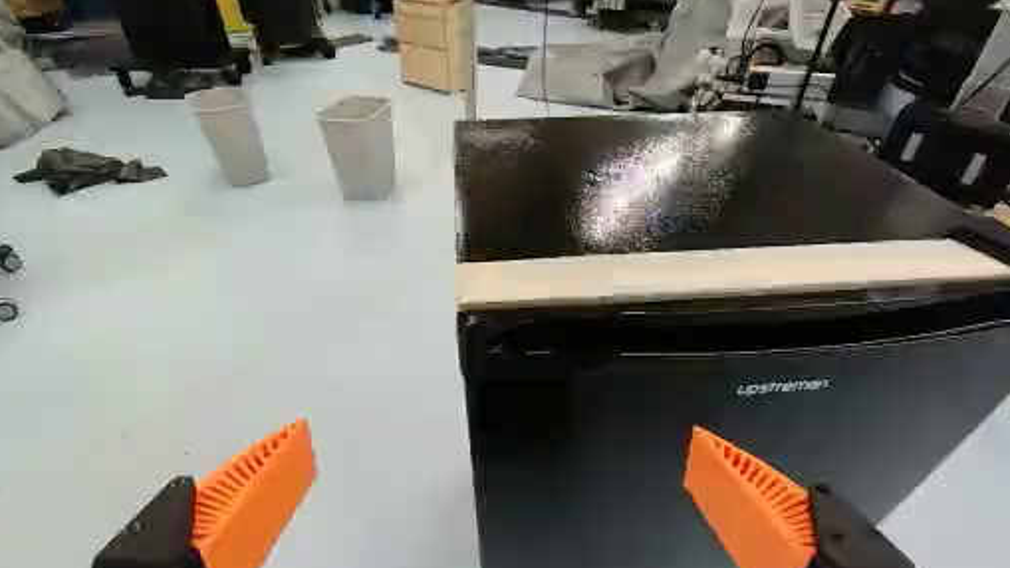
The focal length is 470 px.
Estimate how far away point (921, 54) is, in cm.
201.6
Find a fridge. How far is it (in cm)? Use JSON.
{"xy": [645, 491], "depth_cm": 44.1}
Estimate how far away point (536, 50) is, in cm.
429.5
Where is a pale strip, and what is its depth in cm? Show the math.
Pixel: (745, 271)
Edges: (454, 287), (999, 261)
Apparent size = √((999 − 454)² + (287 − 261)²) = 546 px
True size ≈ 42.9 cm
Distance = focal length × true size / apparent size = 470 × 42.9 / 546 = 36.9 cm
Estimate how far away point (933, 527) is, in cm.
102.2
